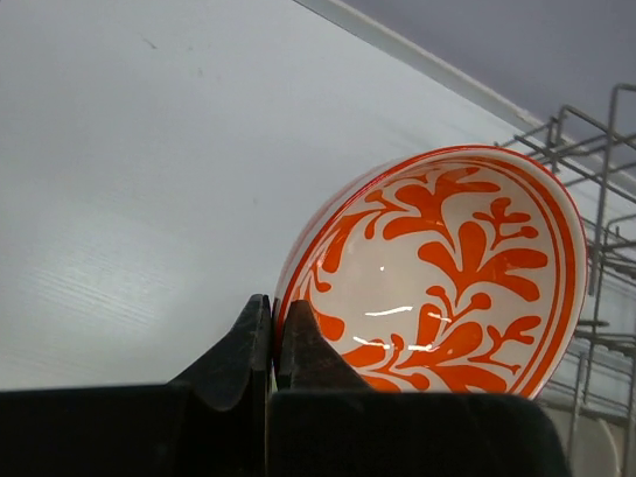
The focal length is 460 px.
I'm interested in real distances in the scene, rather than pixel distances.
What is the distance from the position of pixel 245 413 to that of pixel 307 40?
51.8 centimetres

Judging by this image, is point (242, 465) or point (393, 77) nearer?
point (242, 465)

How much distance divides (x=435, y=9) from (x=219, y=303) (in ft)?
1.315

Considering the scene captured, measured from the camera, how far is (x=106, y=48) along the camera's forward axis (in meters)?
0.437

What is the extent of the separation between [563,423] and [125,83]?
552 millimetres

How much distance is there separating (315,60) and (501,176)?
416mm

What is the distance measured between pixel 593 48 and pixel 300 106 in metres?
0.326

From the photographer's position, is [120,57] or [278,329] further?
[120,57]

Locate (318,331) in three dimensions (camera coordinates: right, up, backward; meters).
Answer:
(0.000, -0.022, -0.108)

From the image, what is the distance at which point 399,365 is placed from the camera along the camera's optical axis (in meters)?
0.186

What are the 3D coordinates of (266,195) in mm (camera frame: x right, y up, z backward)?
(-53, 44, -468)

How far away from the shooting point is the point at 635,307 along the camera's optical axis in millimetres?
627

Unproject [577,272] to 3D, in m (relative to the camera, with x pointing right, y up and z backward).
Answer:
(0.091, -0.012, -0.162)

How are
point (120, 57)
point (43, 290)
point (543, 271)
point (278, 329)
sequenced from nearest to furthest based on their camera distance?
1. point (278, 329)
2. point (543, 271)
3. point (43, 290)
4. point (120, 57)

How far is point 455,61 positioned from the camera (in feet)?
1.910

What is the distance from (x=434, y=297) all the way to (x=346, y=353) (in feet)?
0.145

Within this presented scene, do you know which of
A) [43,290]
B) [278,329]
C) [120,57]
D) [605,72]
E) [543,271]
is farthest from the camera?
[605,72]

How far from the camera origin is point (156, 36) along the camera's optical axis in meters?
0.458

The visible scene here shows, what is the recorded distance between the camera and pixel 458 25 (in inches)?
21.01

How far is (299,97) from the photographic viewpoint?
0.505 meters

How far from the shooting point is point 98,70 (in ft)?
1.411

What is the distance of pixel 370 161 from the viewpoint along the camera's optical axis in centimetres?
52.2
